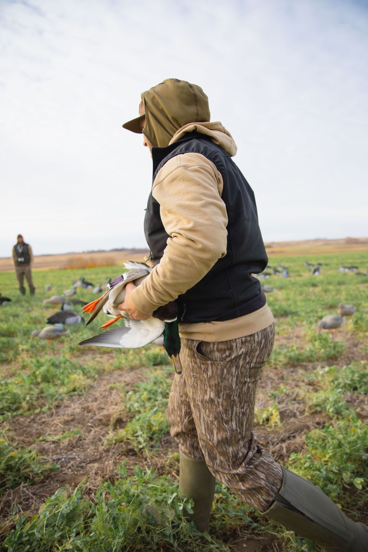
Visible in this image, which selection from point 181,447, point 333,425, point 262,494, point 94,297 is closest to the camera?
point 262,494

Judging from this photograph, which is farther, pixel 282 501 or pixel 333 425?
pixel 333 425

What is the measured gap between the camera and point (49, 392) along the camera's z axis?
12.6ft

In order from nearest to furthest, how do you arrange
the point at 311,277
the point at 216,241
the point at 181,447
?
the point at 216,241 < the point at 181,447 < the point at 311,277

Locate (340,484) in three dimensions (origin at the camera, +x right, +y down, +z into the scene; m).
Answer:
(1.07, 1.43, 2.28)

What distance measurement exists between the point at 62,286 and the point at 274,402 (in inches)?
506

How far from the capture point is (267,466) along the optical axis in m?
1.57

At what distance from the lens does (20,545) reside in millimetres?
1722

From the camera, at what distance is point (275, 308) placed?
752 cm

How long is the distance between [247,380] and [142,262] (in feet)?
2.76

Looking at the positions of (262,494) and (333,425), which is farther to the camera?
(333,425)

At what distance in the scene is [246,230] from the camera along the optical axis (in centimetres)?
149

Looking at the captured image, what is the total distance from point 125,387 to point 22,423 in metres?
1.13

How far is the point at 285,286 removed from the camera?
1204cm

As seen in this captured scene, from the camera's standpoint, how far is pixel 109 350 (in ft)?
18.3

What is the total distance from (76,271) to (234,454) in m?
25.4

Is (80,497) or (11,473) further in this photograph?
(11,473)

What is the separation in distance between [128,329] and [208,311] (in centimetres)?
45

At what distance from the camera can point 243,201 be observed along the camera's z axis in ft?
4.94

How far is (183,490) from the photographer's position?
6.59ft

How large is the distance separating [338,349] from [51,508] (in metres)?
4.12

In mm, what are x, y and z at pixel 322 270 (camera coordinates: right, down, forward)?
(7445, -285, 17828)

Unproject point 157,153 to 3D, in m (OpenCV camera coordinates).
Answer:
(-0.12, -0.56, 1.50)
